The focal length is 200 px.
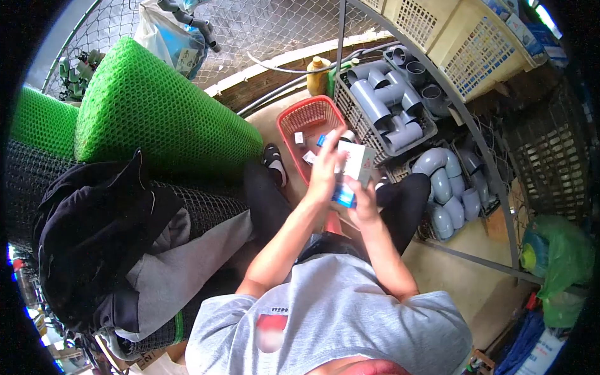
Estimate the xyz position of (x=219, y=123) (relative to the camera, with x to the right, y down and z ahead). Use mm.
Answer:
(-340, -268, 743)

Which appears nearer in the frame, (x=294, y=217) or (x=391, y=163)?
(x=294, y=217)

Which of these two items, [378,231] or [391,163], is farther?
[391,163]

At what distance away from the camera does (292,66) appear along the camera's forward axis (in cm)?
107.0

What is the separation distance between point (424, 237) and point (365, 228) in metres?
0.761

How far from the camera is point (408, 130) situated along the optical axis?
781mm

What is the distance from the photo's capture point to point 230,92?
1.103m

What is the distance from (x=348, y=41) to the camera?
101.4 centimetres

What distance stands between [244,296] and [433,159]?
936 mm

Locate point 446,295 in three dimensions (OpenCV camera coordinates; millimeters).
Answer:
(292, 217, 264)

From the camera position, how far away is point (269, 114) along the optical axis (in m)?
1.215

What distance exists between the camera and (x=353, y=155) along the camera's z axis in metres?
0.358

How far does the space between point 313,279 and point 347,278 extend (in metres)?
0.100

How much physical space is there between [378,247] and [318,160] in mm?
227

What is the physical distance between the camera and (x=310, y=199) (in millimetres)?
376

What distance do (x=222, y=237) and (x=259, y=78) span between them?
1.020 metres

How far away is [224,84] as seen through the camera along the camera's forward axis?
3.434ft

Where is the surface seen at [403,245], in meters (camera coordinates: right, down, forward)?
(0.602, 0.335, 0.992)

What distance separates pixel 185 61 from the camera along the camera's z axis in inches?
22.77

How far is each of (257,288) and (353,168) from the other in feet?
0.990
